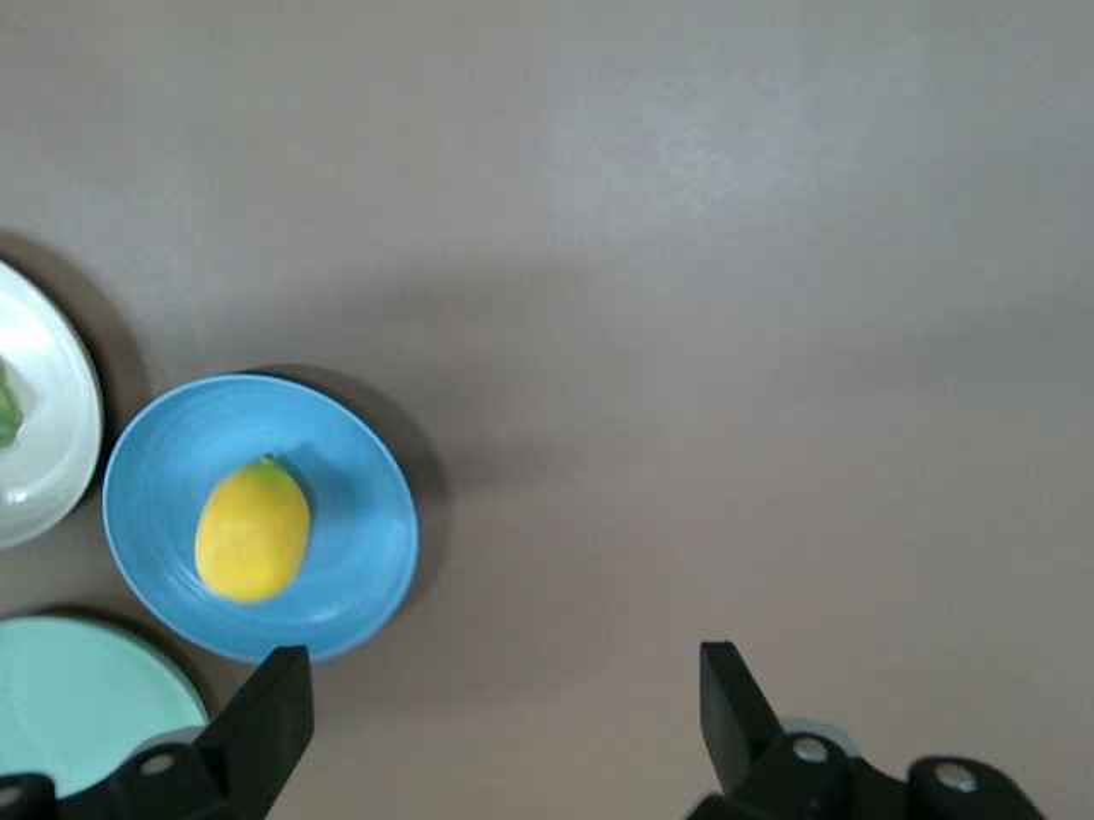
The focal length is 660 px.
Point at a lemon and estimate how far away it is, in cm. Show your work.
Location: (255, 533)
Opposite edges: (234, 600), (274, 460)
Size in pixels = √((274 − 234)² + (600 − 460)²) = 146 px
Physical size ≈ 8.6 cm
Distance = focal length × physical size / size in pixels = 660 × 8.6 / 146 = 38.9 cm
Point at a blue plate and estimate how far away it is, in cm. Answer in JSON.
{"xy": [359, 511], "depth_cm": 43.5}
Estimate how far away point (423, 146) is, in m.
0.383
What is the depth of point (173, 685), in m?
0.461
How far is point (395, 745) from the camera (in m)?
0.490
